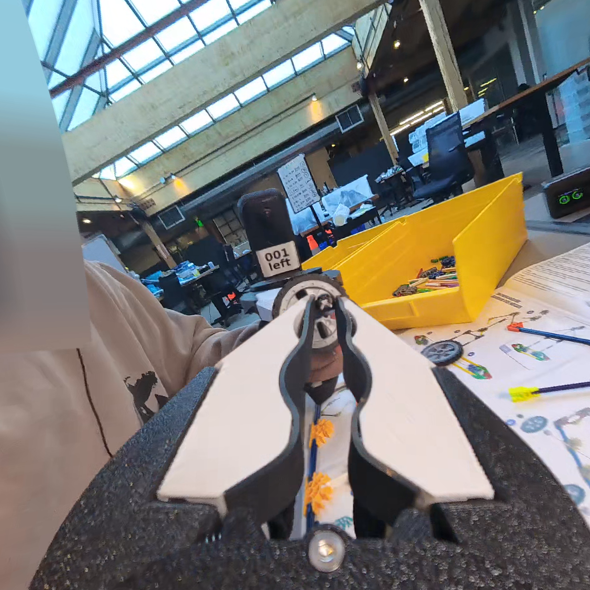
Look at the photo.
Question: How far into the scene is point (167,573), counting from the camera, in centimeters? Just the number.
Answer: 4.7

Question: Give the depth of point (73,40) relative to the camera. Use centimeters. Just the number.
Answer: 552.6

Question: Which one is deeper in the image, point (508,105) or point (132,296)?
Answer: point (508,105)

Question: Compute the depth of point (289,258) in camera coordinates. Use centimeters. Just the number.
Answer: 35.3

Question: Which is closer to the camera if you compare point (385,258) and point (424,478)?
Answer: point (424,478)

